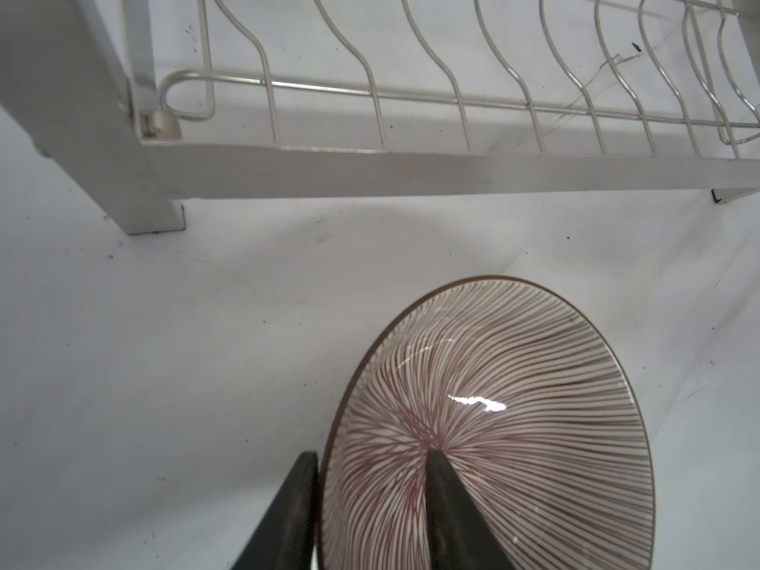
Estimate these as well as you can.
Seen from the wrist camera, the pinkish striped bowl at x=525, y=403 is offset from the fingertips by 2.4 inches to the right.
In this image, the depth of the pinkish striped bowl at x=525, y=403 is roughly 5.3 inches.
